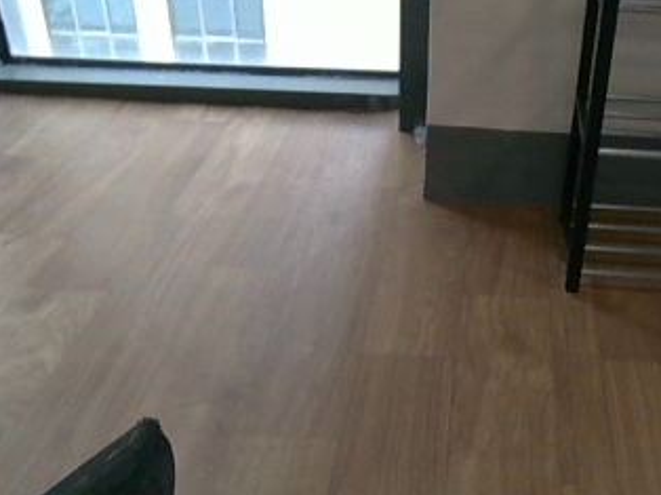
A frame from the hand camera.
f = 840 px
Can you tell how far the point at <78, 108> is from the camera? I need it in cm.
163.5 cm

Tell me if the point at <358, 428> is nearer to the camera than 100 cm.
yes

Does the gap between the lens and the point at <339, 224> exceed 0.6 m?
yes

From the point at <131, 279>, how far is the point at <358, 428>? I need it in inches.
16.0 in

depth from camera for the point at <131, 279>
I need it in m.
1.093 m

